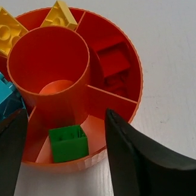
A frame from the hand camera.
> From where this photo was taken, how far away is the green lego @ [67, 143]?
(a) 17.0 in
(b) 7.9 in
b
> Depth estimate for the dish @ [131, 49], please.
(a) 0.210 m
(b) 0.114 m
a
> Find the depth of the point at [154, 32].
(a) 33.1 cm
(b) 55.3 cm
a
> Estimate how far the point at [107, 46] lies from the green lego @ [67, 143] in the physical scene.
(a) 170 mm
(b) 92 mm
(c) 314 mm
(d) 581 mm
b
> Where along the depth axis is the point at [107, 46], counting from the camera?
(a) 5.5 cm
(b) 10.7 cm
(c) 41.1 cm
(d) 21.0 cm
d
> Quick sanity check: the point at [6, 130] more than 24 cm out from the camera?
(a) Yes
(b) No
b
